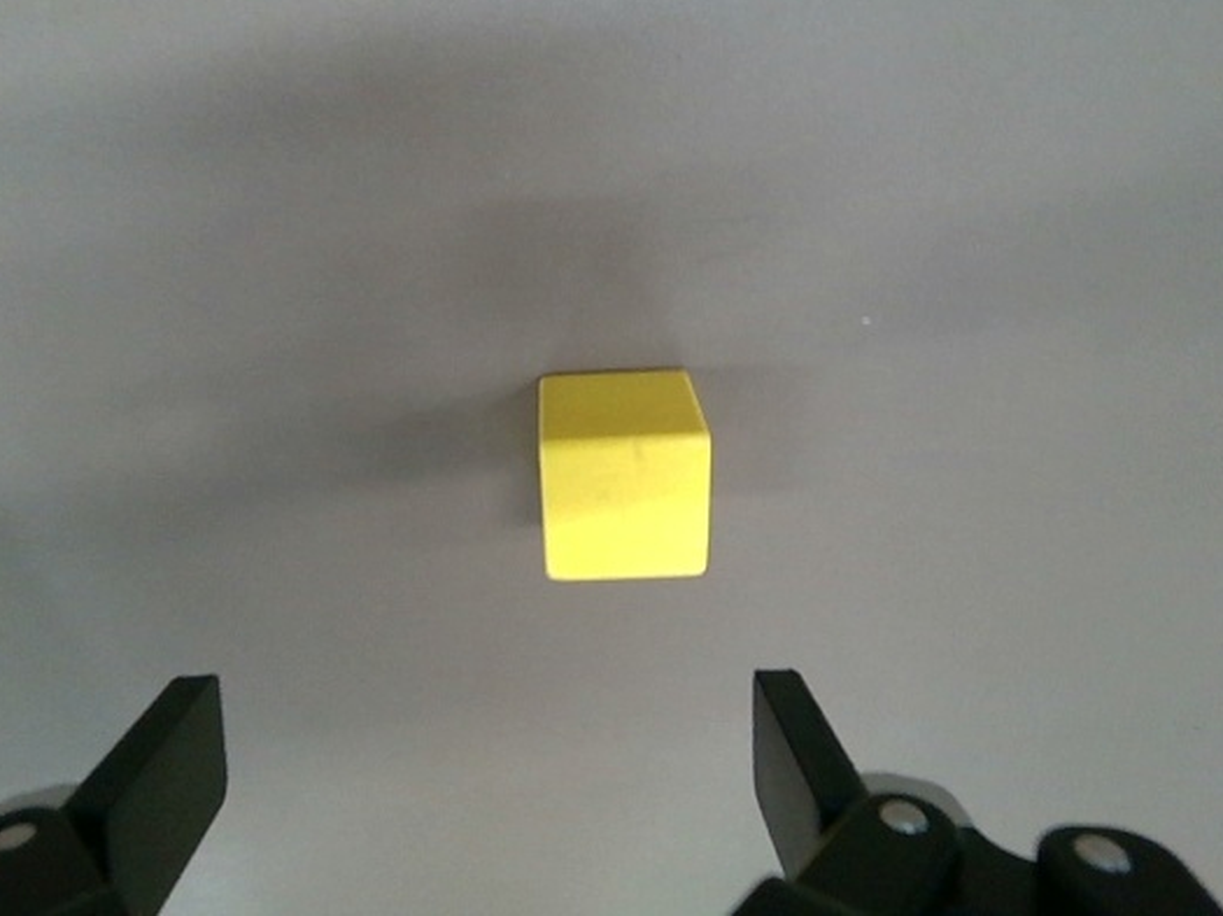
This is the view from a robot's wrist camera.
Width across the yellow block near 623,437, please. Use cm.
4.9
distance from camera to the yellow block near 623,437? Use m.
0.262
